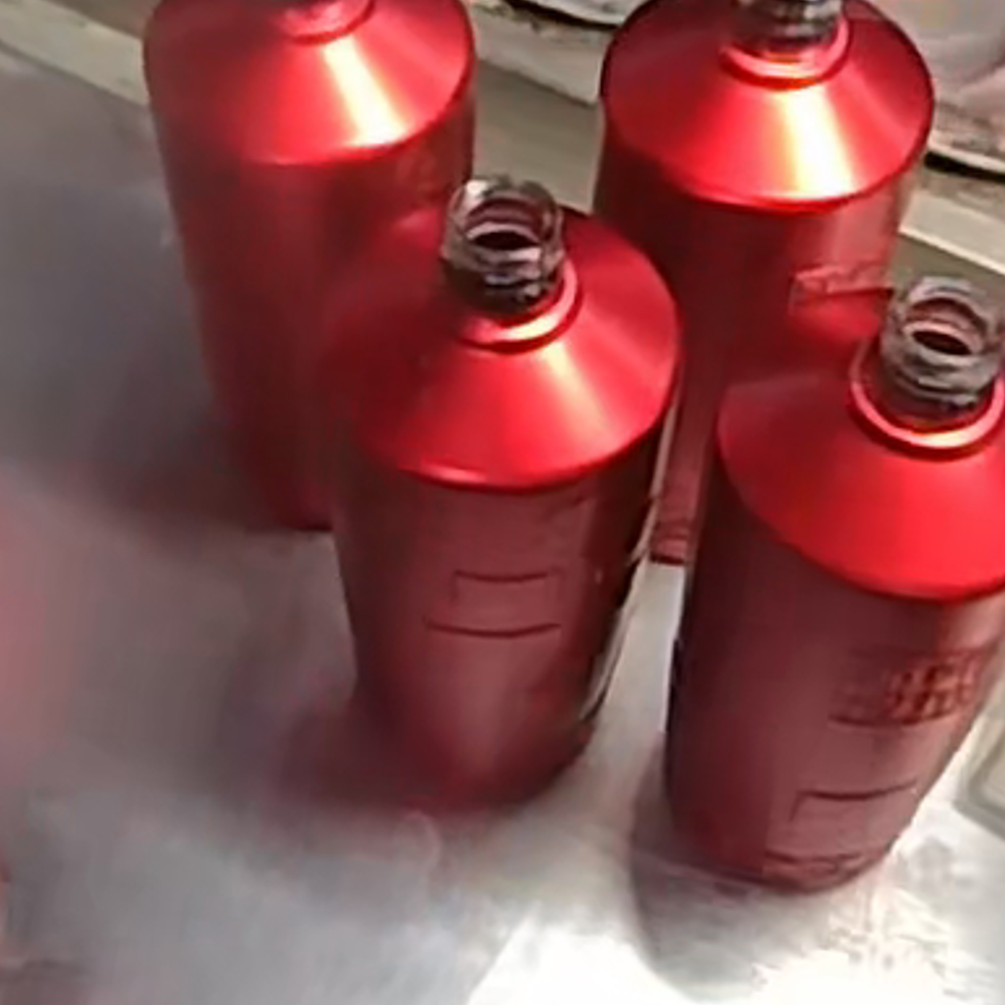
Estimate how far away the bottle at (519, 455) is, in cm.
45.1
